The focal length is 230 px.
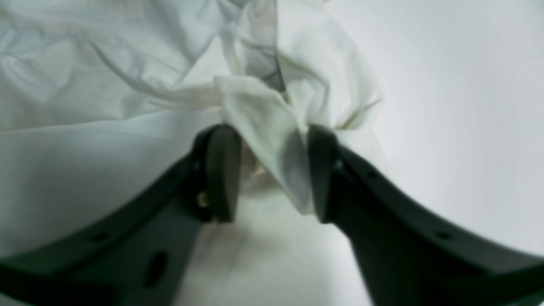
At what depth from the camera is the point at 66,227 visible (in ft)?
0.511
